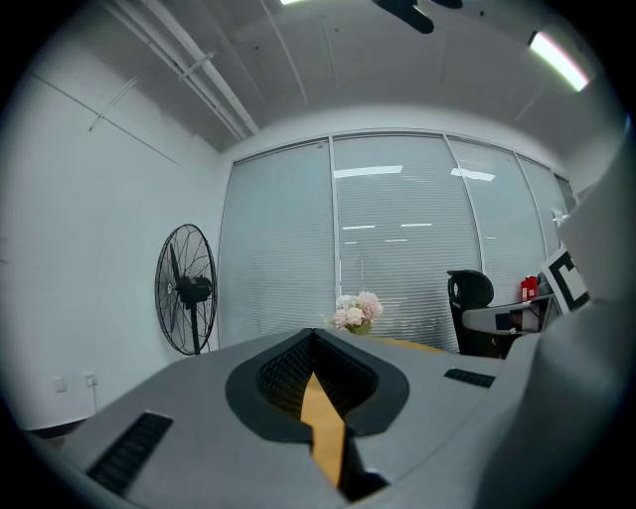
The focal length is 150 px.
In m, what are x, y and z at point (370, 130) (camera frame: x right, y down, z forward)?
(0.500, -1.146, 1.120)

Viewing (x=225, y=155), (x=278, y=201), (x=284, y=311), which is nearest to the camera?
(x=284, y=311)

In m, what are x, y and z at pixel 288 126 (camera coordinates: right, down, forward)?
(-0.304, -1.406, 1.352)

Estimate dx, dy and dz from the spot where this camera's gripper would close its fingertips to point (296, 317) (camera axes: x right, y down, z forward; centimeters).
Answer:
(-15.2, 41.5, 94.0)

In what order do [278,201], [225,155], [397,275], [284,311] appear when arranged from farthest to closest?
[225,155]
[278,201]
[284,311]
[397,275]

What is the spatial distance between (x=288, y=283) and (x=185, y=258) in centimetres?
82.0

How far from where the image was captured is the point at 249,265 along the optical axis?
3.955ft

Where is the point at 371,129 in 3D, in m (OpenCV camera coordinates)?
(0.511, -1.160, 1.119)

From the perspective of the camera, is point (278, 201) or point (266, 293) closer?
point (266, 293)

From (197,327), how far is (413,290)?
148.2 centimetres

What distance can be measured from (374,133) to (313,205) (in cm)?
92.7

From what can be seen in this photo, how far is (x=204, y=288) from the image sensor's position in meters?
0.819

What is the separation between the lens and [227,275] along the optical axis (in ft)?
4.106

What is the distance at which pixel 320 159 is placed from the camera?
1208 mm

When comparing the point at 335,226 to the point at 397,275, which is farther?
the point at 335,226

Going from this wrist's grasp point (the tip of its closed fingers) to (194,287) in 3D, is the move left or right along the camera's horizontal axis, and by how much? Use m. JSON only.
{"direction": "left", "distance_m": 0.754}

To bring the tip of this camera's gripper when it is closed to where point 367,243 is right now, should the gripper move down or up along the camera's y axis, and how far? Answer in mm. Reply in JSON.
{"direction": "up", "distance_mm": 130}

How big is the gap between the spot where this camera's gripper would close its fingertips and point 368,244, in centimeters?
98.0

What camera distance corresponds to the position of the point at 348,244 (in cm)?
104.5

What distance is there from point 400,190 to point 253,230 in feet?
4.097

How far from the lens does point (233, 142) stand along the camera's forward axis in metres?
1.533

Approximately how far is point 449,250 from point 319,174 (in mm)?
1177

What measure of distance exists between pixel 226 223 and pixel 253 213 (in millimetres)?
344

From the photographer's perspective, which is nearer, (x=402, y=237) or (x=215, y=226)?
(x=402, y=237)

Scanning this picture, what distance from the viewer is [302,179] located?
1.214 meters

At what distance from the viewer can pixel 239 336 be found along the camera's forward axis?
1.137 meters

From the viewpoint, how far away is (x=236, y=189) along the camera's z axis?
1388mm
